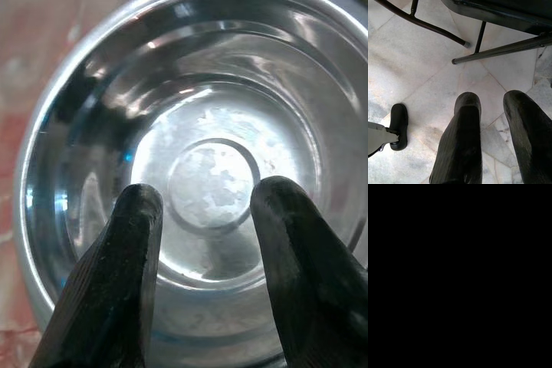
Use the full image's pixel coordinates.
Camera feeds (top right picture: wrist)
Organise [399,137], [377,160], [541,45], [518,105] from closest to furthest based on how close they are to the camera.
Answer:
1. [518,105]
2. [541,45]
3. [399,137]
4. [377,160]

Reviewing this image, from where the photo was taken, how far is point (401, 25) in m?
0.701

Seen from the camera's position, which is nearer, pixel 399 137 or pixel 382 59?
pixel 399 137

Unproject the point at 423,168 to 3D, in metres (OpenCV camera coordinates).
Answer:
(-0.153, 0.326, 0.674)

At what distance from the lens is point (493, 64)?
651 mm

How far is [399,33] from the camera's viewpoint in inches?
27.60

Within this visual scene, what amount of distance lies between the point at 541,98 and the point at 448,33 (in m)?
0.462

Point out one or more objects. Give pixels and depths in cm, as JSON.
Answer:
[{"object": "tiled floor", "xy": [407, 76], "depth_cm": 69.2}]

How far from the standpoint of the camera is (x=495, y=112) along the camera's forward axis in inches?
25.56

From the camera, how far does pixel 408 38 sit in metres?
0.695

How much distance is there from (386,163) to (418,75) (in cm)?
40.5

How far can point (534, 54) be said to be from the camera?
0.633m

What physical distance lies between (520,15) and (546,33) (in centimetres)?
6.3

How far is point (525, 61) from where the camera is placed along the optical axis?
637mm

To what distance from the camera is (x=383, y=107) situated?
2.304ft

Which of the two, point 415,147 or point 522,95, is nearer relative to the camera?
point 522,95

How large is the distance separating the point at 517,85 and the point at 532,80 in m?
0.070

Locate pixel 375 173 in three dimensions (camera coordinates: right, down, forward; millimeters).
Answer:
(-362, 354, 701)
